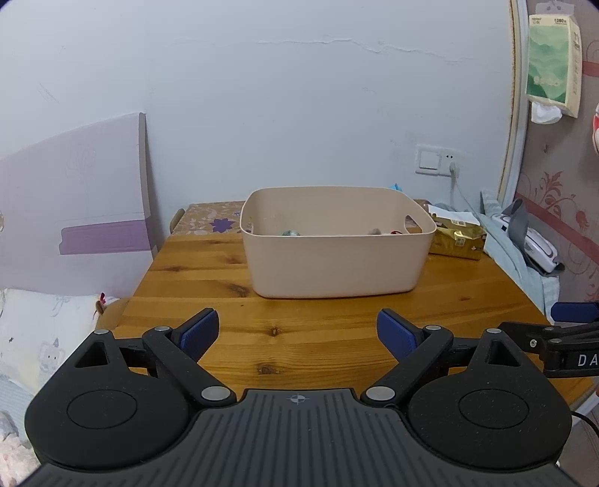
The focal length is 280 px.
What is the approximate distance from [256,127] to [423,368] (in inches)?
28.90

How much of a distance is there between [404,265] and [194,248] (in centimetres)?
41.7

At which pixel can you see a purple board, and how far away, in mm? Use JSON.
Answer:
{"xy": [75, 206], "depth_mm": 639}

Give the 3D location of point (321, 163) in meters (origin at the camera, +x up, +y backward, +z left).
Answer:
(0.231, -0.762, -0.063)

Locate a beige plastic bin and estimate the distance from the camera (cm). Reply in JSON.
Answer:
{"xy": [337, 259], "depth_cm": 37.3}

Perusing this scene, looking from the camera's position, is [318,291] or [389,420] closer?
[389,420]

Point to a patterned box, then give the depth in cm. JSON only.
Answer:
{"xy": [210, 221], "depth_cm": 67.8}

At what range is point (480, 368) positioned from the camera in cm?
6.2

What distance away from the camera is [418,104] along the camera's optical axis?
0.69 m

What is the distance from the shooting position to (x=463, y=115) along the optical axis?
707mm

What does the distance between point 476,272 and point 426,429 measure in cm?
55.5

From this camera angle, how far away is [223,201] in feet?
2.60

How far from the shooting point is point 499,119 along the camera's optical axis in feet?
2.33

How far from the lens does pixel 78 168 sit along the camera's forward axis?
1.996 feet

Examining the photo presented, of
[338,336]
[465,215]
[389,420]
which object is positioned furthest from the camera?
[465,215]

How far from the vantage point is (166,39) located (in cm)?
53.7

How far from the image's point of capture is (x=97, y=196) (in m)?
0.64

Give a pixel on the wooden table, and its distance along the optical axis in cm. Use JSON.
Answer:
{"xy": [300, 337], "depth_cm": 36.3}

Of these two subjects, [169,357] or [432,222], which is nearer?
[169,357]

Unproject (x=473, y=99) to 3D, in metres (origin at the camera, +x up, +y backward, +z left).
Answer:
(0.470, -0.677, -0.562)

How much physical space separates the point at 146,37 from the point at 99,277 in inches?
28.84
